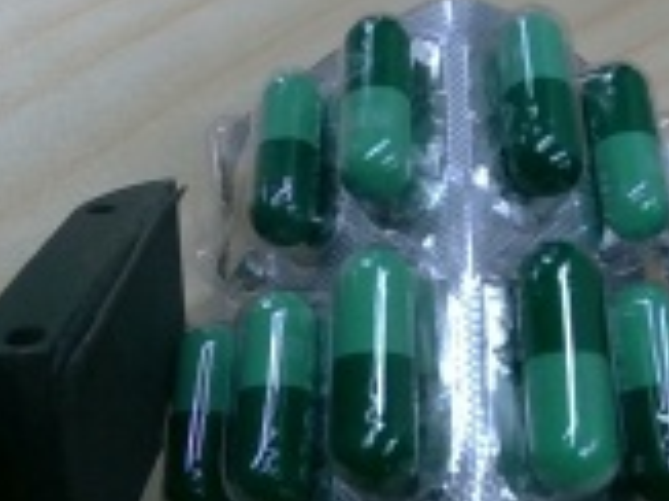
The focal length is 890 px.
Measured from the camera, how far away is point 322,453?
8.4 cm

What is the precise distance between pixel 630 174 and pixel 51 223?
0.250 ft

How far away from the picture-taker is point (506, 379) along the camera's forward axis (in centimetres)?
8.5

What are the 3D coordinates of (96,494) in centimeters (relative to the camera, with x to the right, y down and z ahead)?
(-1.9, 2.0, 7.5)

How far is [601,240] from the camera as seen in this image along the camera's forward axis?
0.307 feet

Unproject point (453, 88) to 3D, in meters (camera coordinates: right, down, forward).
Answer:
(0.014, -0.019, 0.101)

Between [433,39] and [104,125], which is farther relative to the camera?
[104,125]

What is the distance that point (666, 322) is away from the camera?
87 millimetres

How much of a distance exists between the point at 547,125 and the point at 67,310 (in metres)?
0.051

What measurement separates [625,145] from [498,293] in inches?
0.90

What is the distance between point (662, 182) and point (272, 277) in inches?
1.71

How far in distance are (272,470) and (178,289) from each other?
22 millimetres

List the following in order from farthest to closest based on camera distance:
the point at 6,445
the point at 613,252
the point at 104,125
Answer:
the point at 104,125 > the point at 613,252 > the point at 6,445

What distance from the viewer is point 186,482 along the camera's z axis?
0.085 m

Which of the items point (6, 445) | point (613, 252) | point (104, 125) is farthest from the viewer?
point (104, 125)

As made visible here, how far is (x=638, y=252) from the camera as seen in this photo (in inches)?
3.69

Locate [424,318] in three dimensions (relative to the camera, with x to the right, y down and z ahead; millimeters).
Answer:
(9, 6, 87)

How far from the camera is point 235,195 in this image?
0.331 ft

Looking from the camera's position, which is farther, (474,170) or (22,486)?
(474,170)

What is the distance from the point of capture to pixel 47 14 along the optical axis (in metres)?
0.140

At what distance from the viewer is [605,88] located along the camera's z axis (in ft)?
0.332

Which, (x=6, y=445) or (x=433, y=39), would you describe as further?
(x=433, y=39)
